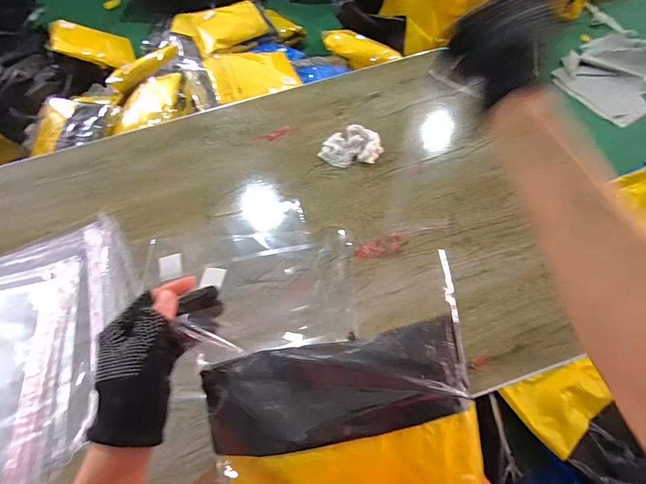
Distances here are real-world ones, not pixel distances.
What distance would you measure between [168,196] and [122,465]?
0.412 m

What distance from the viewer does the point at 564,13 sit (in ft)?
4.605

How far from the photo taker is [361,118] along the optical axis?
642 millimetres

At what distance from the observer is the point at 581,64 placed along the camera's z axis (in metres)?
1.359

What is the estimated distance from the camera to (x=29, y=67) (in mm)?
1203

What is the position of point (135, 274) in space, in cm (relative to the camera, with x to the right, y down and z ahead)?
(-27.4, 4.8, 52.5)

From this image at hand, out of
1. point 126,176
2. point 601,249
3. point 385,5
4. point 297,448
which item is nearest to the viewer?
point 601,249

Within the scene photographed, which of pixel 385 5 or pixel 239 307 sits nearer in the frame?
pixel 239 307

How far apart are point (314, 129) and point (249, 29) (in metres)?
0.903

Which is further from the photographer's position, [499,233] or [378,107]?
[378,107]

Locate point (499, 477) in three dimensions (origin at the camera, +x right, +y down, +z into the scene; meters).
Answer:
(0.270, 0.361, 0.553)

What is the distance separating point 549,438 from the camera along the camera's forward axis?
0.712 meters

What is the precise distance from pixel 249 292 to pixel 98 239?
0.857 ft

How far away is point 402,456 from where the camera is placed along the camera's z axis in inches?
12.68

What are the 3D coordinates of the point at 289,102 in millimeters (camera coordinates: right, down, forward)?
(-62, -258, 663)

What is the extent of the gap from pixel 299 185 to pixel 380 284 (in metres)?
0.208

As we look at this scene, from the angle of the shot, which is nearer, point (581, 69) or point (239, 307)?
point (239, 307)

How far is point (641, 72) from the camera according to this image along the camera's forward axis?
4.177 ft

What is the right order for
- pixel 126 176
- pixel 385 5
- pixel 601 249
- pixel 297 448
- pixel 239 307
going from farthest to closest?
1. pixel 385 5
2. pixel 126 176
3. pixel 239 307
4. pixel 297 448
5. pixel 601 249

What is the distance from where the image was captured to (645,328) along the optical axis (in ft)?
0.730

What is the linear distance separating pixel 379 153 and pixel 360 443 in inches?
16.37

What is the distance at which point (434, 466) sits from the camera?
0.327 meters

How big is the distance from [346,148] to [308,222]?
0.477ft
